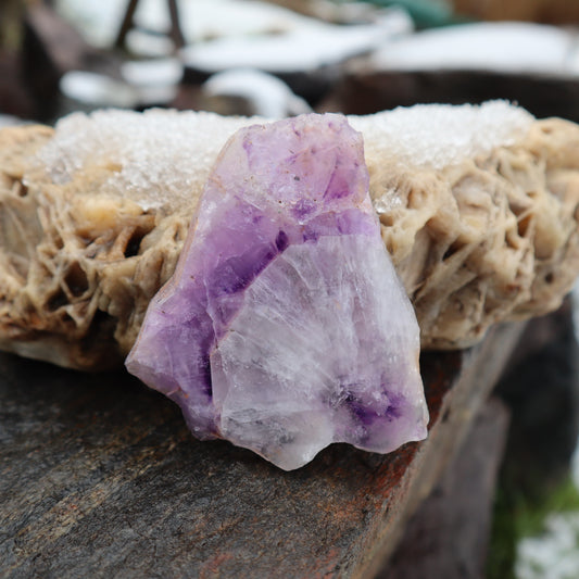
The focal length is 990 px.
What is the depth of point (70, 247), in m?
0.207
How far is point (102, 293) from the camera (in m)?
0.208
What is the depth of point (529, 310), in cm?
23.9
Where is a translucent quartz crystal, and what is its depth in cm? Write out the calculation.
Location: (287, 303)
Edges: (277, 124), (297, 466)
Size in pixels = √((297 - 277)² + (466 - 124)²) = 343 px
Physical size ≈ 6.5 cm
Depth = focal length · physical size / size in pixels = 990 · 6.5 / 343 = 18.8 cm
